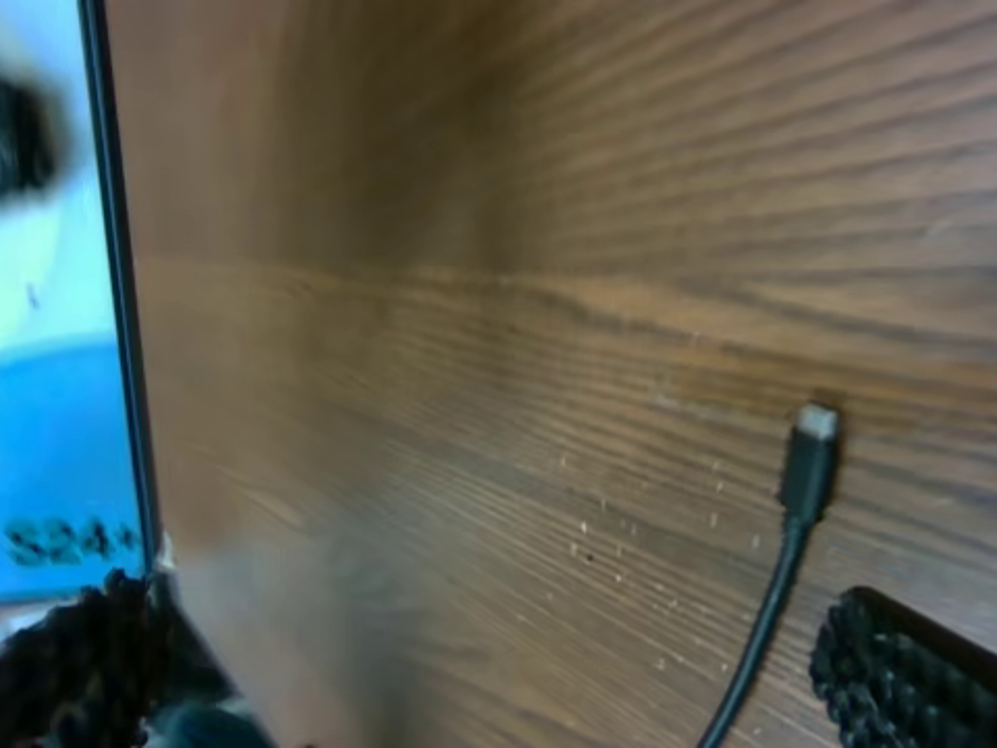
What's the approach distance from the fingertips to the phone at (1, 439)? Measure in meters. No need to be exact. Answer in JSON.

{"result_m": 0.04}

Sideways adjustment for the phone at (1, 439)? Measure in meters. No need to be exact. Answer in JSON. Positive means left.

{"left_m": 0.10}

